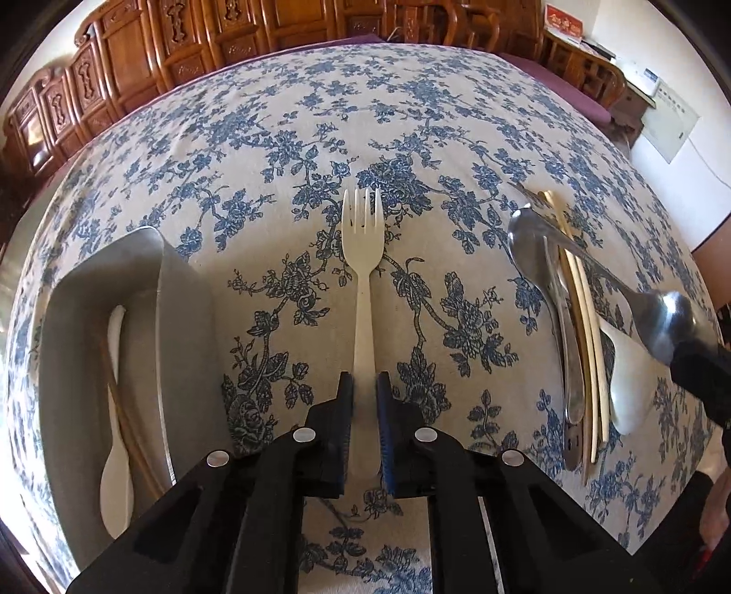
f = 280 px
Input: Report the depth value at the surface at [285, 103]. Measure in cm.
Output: 24.6 cm
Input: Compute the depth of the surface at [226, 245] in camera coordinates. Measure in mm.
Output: 165 mm
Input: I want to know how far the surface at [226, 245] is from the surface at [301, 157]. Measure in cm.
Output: 9.7 cm
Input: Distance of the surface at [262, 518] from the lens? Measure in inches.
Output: 1.8 in
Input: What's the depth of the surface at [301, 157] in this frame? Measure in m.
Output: 0.199 m
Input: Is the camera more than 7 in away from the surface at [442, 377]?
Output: no
